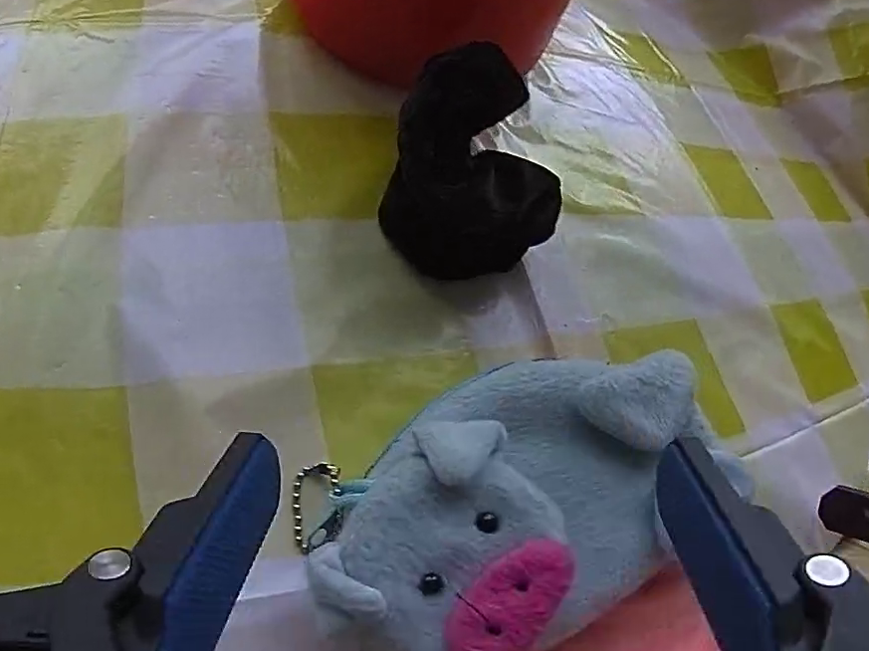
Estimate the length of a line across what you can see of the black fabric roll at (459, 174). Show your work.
True size ≈ 7.5 cm
Edge pixels: (423, 69), (494, 273)
Apparent size = √((494 - 423)² + (273 - 69)²) = 216 px
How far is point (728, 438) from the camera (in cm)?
22.4
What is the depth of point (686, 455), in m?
0.102
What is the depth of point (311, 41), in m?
0.265
